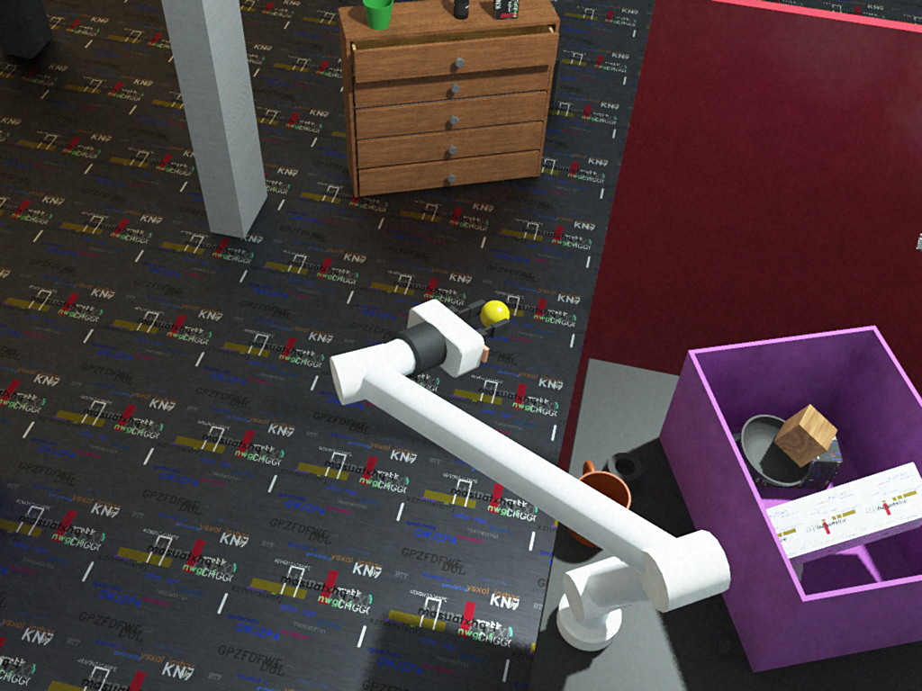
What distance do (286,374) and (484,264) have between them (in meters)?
0.73

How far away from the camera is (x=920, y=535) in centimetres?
140.7

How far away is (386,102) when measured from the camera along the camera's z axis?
2.95 m

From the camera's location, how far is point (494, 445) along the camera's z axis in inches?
44.86

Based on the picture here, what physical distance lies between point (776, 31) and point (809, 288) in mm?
559

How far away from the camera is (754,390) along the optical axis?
1.52 m

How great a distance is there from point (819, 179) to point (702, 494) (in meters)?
0.63

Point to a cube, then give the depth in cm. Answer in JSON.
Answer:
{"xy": [805, 435], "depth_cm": 133.2}

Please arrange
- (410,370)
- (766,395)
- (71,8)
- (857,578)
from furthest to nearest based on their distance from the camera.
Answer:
(71,8)
(766,395)
(857,578)
(410,370)

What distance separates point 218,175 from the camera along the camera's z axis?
2891 millimetres

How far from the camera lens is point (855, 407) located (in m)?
1.53

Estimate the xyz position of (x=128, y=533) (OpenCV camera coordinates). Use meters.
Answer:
(-0.820, 0.465, 2.386)

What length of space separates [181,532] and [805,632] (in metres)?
1.62

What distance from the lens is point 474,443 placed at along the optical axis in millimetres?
1150

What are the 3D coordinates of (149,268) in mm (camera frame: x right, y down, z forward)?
(-956, -237, 2974)

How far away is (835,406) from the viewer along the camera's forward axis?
62.72 inches

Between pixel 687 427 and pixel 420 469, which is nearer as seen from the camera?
pixel 687 427

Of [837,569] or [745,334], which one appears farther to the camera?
[745,334]
